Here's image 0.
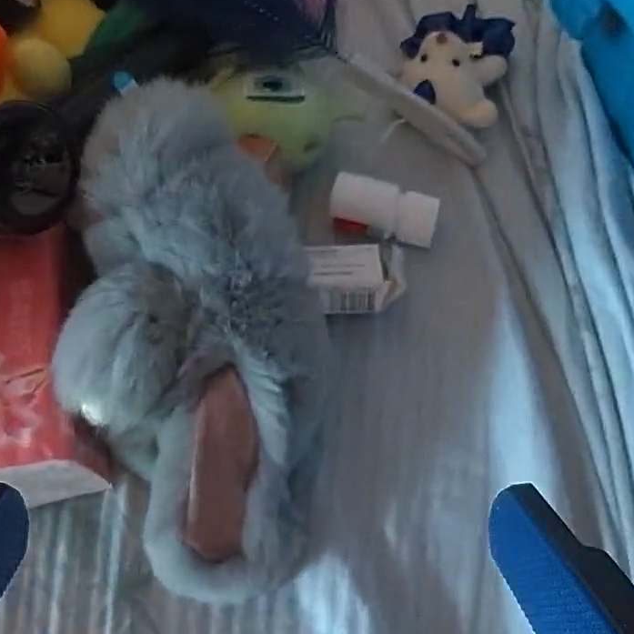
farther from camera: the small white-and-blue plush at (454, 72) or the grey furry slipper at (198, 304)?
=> The small white-and-blue plush is more distant.
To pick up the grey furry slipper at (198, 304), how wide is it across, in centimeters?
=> Around 8.9 cm across.
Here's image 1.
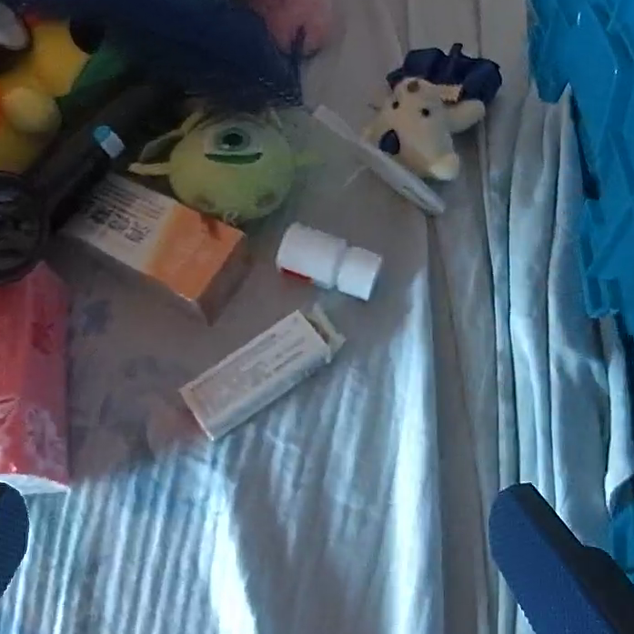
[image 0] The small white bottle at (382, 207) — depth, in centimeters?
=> I'd say 24.9 cm.
